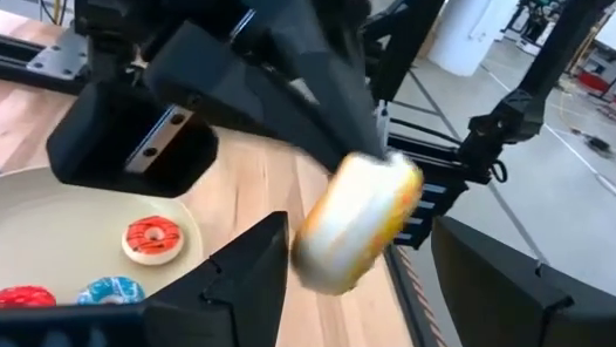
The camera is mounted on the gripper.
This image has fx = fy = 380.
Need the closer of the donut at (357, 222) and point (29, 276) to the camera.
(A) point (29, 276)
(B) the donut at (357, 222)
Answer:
B
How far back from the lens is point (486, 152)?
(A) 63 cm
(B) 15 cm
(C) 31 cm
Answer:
A
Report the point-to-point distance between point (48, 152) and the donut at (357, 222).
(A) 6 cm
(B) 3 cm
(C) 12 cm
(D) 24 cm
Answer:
C
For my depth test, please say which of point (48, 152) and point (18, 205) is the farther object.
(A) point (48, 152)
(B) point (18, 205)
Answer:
B
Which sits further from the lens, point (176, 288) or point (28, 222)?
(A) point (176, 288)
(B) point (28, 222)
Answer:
B
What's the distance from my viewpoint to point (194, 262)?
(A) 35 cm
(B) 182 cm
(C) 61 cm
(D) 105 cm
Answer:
A
